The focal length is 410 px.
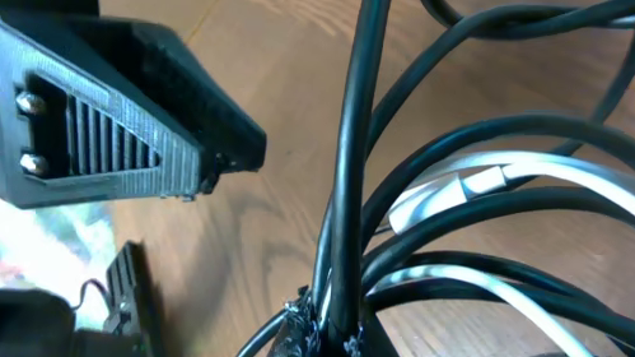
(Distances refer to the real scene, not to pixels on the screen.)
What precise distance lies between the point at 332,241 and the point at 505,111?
24.7cm

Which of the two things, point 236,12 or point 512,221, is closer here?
point 512,221

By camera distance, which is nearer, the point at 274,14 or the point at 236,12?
the point at 274,14

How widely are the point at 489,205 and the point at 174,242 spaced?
492 millimetres

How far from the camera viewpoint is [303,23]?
540mm

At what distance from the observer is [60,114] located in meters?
0.127

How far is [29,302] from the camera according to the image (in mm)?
357

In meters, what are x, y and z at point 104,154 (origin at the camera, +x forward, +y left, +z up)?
(0.127, 0.065, 0.007)

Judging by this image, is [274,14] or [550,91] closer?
[550,91]

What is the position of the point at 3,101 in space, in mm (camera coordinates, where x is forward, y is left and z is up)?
(127, 97, 24)

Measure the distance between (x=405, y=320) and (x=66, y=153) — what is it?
0.222 metres

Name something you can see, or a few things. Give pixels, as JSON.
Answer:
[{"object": "white cable", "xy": [555, 166]}]

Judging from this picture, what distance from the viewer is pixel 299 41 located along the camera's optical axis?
0.526 metres

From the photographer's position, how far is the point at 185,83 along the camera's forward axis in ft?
0.507

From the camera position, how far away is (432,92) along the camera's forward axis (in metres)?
0.340

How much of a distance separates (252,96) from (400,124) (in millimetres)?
262

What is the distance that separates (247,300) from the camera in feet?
1.273

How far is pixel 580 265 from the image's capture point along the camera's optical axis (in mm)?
216
